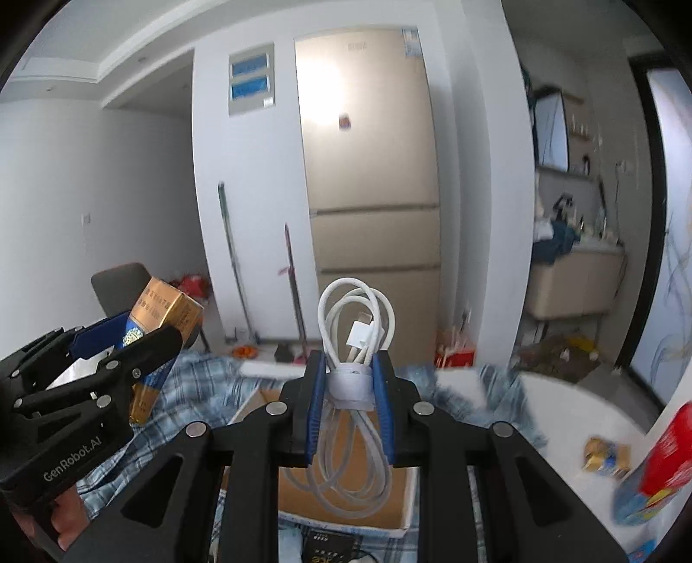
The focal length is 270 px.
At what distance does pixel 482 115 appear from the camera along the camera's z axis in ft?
2.900

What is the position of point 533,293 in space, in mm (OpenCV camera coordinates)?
(1006, 21, 1159)

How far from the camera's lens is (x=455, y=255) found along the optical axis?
1535 mm

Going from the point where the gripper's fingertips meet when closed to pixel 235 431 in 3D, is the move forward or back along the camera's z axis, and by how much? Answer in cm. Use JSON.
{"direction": "back", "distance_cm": 5.8}

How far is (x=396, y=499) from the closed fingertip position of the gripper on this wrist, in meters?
0.238

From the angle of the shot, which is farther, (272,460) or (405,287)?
(405,287)

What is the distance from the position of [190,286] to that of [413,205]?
260.3cm

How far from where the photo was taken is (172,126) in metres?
2.409

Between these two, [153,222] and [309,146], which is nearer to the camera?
[309,146]

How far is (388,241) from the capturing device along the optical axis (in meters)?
1.038

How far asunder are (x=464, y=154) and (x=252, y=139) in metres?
1.256

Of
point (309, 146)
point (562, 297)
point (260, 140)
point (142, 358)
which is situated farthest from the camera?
point (260, 140)

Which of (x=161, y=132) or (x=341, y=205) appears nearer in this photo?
(x=341, y=205)

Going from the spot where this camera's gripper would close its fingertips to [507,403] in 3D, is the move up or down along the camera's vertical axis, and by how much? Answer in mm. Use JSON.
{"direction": "down", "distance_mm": 135}

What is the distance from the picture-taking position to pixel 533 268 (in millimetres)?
1115

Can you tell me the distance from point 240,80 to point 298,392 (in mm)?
1920

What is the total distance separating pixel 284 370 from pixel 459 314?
1347 millimetres

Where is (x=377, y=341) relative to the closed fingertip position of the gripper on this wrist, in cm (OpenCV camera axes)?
(1.5, -1.0, 0.1)

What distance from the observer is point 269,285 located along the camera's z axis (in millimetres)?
1745

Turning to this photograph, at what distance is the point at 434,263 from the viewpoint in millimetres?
1048

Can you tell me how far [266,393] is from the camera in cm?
38.1

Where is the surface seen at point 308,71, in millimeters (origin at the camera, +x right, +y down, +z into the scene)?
(-148, -884, 803)

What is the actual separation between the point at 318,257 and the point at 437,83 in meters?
1.272

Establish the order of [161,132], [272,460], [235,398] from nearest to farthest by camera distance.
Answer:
[272,460] → [235,398] → [161,132]

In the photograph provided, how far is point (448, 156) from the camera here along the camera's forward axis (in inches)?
52.02

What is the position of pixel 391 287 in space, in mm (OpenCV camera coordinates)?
(195, -9, 1105)

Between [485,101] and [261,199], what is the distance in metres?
1.361
